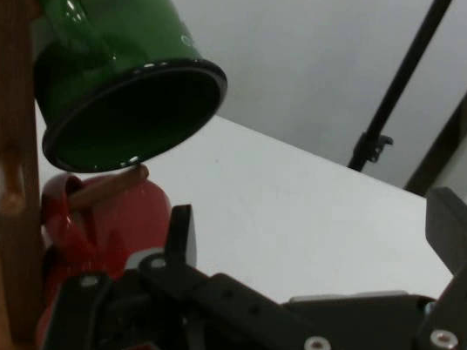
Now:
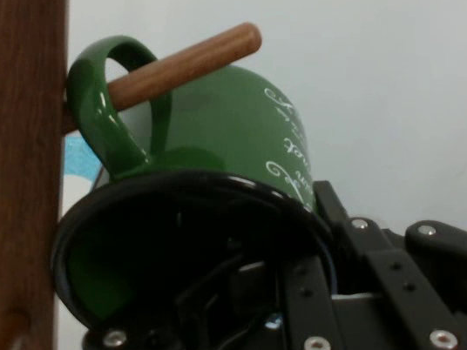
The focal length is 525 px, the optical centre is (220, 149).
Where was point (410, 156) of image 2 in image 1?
out of view
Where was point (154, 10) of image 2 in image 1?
out of view
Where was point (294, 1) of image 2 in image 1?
out of view
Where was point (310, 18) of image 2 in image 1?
out of view
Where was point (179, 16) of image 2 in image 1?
out of view
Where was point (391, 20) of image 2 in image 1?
out of view
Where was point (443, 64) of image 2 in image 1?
out of view
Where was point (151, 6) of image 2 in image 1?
out of view
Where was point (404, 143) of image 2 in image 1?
out of view
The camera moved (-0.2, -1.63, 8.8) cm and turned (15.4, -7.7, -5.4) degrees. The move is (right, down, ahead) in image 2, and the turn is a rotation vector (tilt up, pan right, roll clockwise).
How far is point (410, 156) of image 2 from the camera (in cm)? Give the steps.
Match in image 1: out of view, so can't triangulate
Depth by eye ≈ 74.4 cm
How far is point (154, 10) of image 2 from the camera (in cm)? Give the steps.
Match in image 1: out of view, so can't triangulate
Depth by eye ≈ 69.3 cm
